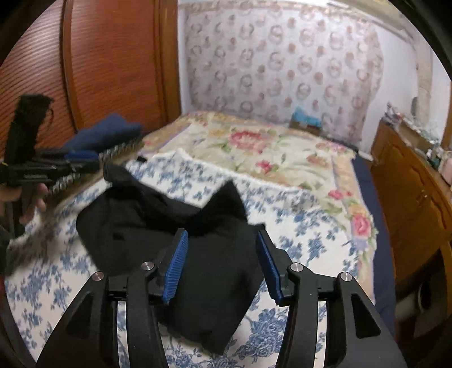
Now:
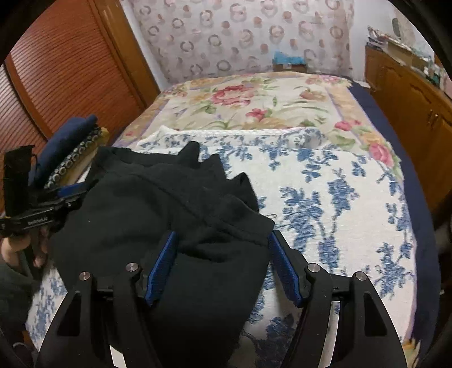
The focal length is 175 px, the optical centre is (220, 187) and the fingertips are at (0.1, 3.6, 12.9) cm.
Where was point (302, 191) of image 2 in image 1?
[292, 241]
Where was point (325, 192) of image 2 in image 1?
[306, 244]
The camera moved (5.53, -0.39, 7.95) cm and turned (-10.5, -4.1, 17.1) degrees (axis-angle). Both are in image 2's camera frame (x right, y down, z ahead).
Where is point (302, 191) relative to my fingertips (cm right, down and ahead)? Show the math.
Match in image 1: (292, 241)
Lens distortion: too large to triangulate
Depth ≈ 13.8 cm
Right of the camera ≈ 7.0 cm
Down from the camera ≈ 0.3 cm
Offset = (right, down, depth) − fingertips = (7.0, 0.3, 13.8) − (0.1, 3.6, 12.9) = (6.9, -3.3, 0.9) cm
Would closing now pinch that exact spot? no
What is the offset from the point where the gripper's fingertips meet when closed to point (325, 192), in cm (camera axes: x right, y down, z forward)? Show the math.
Match in image 1: (306, 244)
Lens distortion: too large to triangulate
Depth ≈ 13.1 cm
Right of the camera ≈ 8.9 cm
Down from the camera ≈ 0.4 cm
Offset = (right, down, depth) − fingertips = (8.9, 0.4, 13.1) − (0.1, 3.6, 12.9) = (8.8, -3.2, 0.2) cm
Would closing now pinch that exact spot? no
